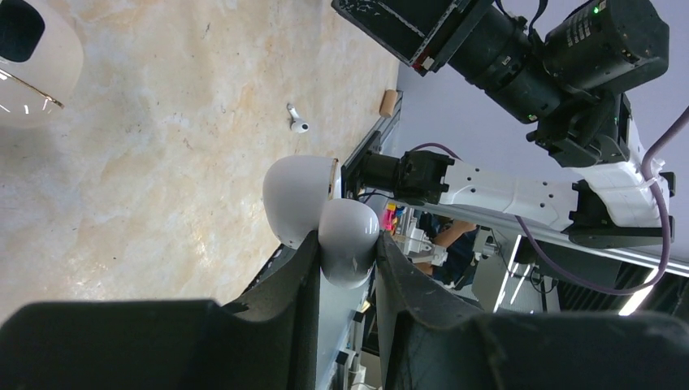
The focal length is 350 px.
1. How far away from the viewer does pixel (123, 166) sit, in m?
about 0.180 m
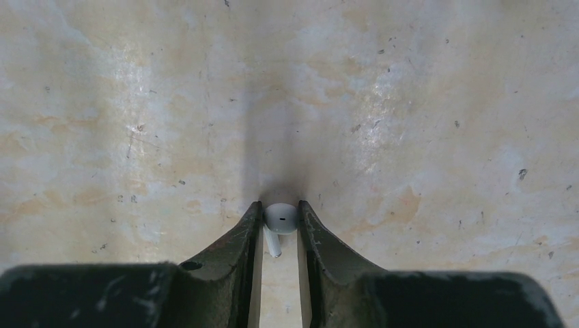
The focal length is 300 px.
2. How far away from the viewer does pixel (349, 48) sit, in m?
about 0.121 m
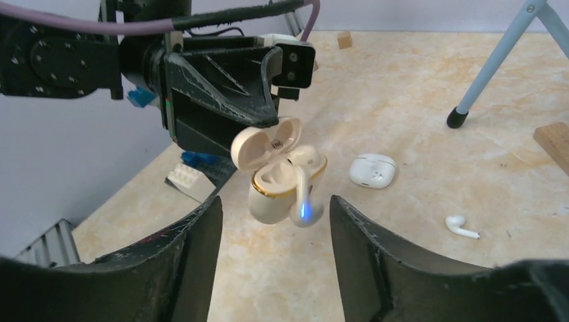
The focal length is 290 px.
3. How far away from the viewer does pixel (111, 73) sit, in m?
about 0.230 m
